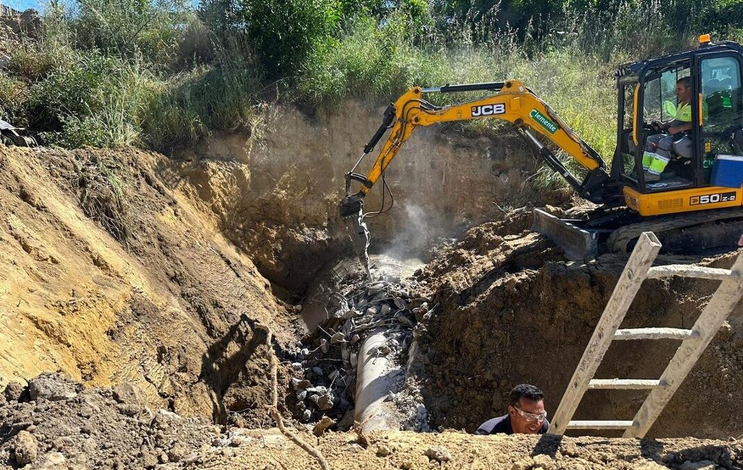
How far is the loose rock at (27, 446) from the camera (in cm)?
294.1
